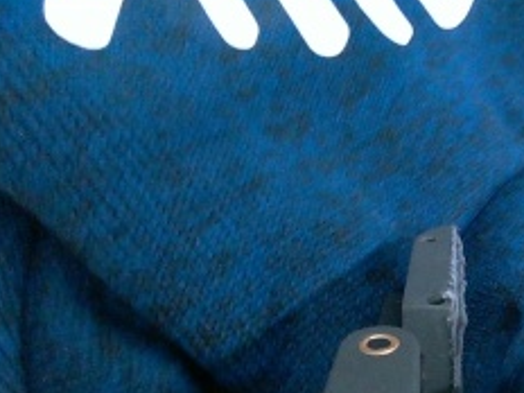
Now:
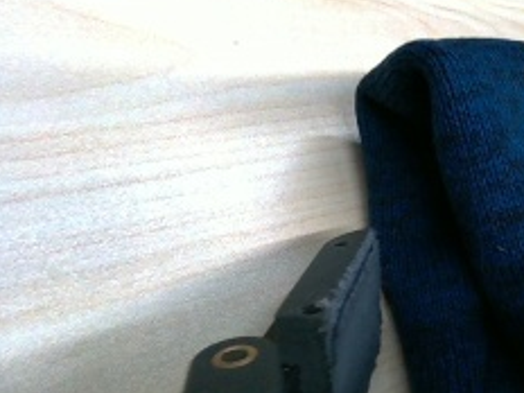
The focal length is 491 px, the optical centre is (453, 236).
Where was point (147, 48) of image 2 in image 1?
out of view
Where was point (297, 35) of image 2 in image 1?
out of view
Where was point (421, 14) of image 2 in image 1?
out of view
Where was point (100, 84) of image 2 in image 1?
out of view
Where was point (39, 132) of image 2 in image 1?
out of view
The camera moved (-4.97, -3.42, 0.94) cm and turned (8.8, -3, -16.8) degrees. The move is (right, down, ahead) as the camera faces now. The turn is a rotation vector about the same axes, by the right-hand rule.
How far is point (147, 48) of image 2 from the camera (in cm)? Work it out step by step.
In image 1: out of view, so can't triangulate
Estimated depth ≈ 10.0 cm
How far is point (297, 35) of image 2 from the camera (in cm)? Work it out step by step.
In image 1: out of view, so can't triangulate
Estimated depth ≈ 12.7 cm
